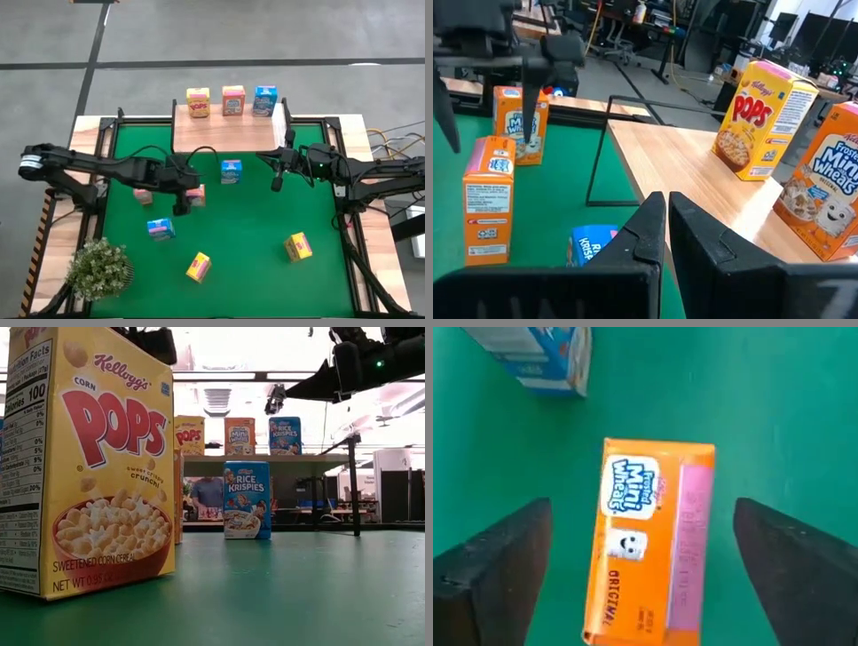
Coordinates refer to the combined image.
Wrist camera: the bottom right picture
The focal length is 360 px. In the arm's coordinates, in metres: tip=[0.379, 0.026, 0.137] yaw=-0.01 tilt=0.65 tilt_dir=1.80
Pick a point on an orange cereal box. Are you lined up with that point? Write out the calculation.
Orange cereal box: at (649, 541)
Where the gripper would land if lowered straight down: (648, 517)
Gap right in the image ≈ 0.000 m
Gap up in the image ≈ -0.008 m
Image right, in the arm's axes = (cos(yaw), sin(yaw)) = (cos(-0.01), sin(-0.01)) = (1.000, -0.010)
Image up, in the arm's axes = (-sin(yaw), cos(yaw)) = (0.010, 1.000)
Move = gap right * image right + gap up * image up = 0.000 * (1.000, -0.010) + (-0.008) * (0.010, 1.000) = (0.000, -0.008) m
Target = tip + move = (0.379, 0.026) + (0.000, -0.008) = (0.379, 0.018) m
Length of the move = sqrt(0.000^2 + (-0.008)^2) = 0.008 m
Lined up (within 0.02 m)? 0.008 < 0.02, so yes
